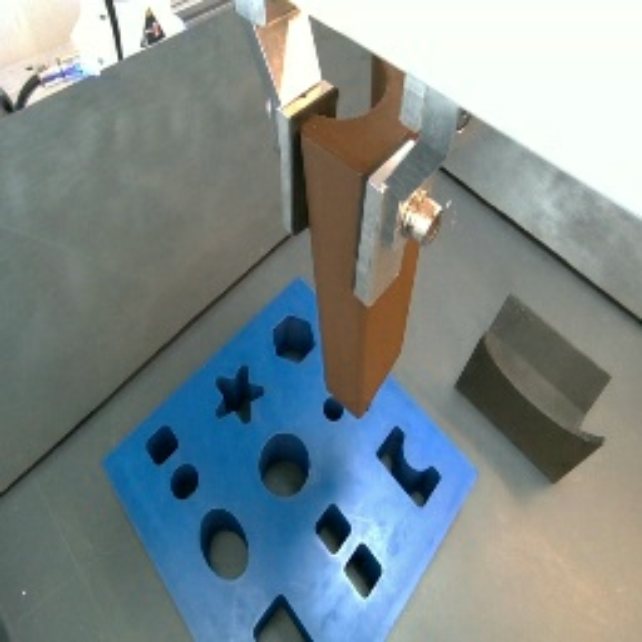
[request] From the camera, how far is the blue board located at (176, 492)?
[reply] About 33.2 centimetres
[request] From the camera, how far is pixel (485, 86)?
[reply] About 7.1 centimetres
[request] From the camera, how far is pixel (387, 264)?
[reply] About 13.8 centimetres
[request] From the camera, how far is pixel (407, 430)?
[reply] About 35.4 centimetres
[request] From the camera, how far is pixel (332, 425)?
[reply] About 35.2 centimetres
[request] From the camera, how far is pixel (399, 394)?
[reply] About 37.0 centimetres
